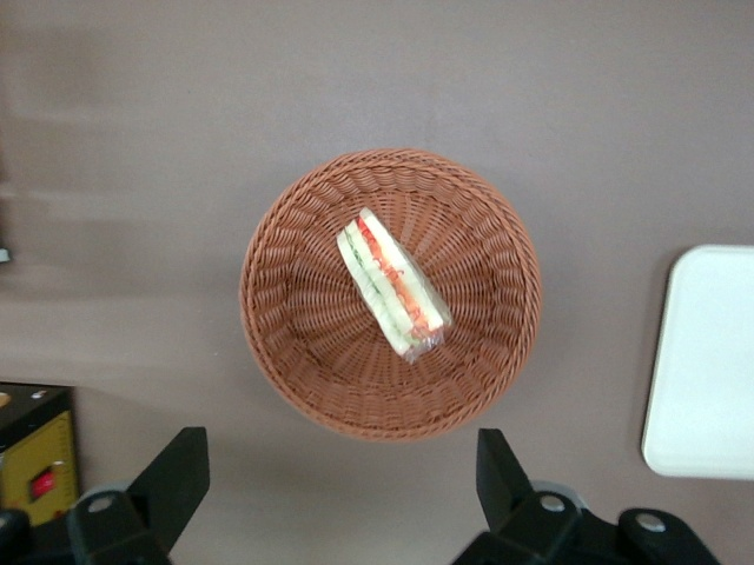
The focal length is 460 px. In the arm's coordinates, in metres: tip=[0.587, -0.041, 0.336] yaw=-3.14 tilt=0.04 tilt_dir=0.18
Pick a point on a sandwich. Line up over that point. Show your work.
Sandwich: pixel (394, 286)
Spot straight below the gripper: (374, 302)
Error right in the picture ~ 0.017 m
Error up in the picture ~ 0.014 m
Picture right, in the arm's axes = (cos(yaw), sin(yaw)) = (cos(-3.14), sin(-3.14)) = (-1.000, -0.002)
Picture up, in the arm's axes = (-sin(yaw), cos(yaw)) = (0.002, -1.000)
Move = error right * picture right + error up * picture up = 0.017 * (-1.000, -0.002) + 0.014 * (0.002, -1.000) = (-0.017, -0.014) m
New position = tip + move = (0.587, -0.041) + (-0.017, -0.014) = (0.570, -0.055) m
Length of the move = sqrt((-0.017)**2 + (-0.014)**2) = 0.022 m
Lined up to begin with (within 0.02 m)? 0.022 >= 0.02, so no
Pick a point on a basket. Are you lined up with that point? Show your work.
Basket: pixel (284, 343)
Spot straight below the gripper: (374, 302)
Error right in the picture ~ -0.099 m
Error up in the picture ~ -0.059 m
Picture right, in the arm's axes = (cos(yaw), sin(yaw)) = (cos(-3.14), sin(-3.14)) = (-1.000, -0.002)
Picture up, in the arm's axes = (-sin(yaw), cos(yaw)) = (0.002, -1.000)
Move = error right * picture right + error up * picture up = -0.099 * (-1.000, -0.002) + (-0.059) * (0.002, -1.000) = (0.099, 0.059) m
New position = tip + move = (0.587, -0.041) + (0.099, 0.059) = (0.686, 0.018) m
Length of the move = sqrt(0.099**2 + 0.059**2) = 0.115 m
Lined up (within 0.02 m)? 0.115 >= 0.02, so no
